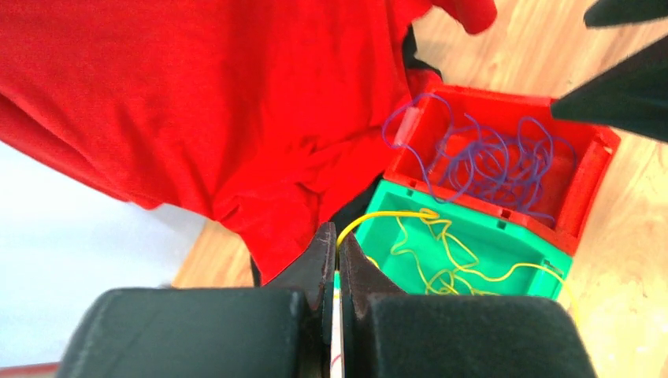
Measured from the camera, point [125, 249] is 19.4 in away.
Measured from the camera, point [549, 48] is 15.6 in away.
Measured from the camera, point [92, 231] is 17.7 in away.
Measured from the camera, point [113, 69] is 12.8 in away.
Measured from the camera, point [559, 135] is 13.0 in away.
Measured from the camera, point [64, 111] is 13.2 in away.
